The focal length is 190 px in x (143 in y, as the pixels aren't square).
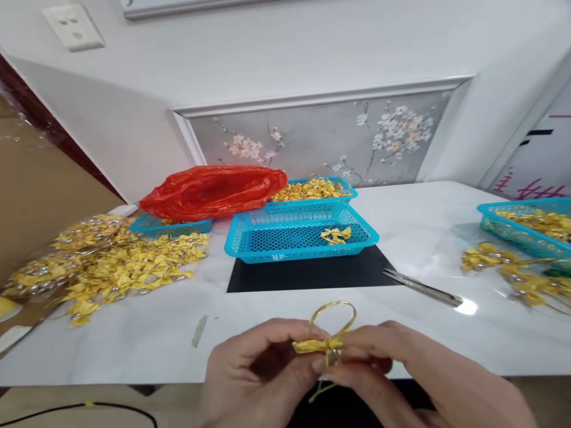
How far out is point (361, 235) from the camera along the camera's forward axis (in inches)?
15.49

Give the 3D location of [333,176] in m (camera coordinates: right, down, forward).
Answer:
(0.163, -0.169, 0.662)

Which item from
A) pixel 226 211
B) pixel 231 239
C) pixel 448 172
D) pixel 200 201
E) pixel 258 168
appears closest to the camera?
pixel 231 239

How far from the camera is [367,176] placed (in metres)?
0.686

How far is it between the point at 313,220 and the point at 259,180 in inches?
8.37

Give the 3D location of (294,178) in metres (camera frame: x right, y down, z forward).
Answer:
(0.029, -0.169, 0.680)

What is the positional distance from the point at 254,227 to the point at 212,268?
16.9 centimetres

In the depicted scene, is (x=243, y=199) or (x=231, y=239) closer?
(x=231, y=239)

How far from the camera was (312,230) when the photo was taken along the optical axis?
47.0 cm

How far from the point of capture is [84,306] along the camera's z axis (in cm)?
29.3

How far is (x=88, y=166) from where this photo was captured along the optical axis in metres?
0.577

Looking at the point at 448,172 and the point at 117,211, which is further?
the point at 448,172

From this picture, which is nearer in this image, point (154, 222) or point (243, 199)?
point (243, 199)

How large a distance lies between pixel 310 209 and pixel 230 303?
33.2 centimetres

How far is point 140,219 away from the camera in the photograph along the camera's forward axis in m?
0.482

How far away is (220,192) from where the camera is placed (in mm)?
638

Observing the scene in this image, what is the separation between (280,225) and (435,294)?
1.088 ft

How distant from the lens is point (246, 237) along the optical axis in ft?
1.491

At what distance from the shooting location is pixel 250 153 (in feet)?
1.955

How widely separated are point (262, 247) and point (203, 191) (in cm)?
39.2

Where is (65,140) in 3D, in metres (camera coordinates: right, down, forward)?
(-0.643, -0.286, 0.513)

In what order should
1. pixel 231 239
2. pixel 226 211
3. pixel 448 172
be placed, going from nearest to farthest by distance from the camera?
pixel 231 239 < pixel 226 211 < pixel 448 172

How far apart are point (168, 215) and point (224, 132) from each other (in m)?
0.355
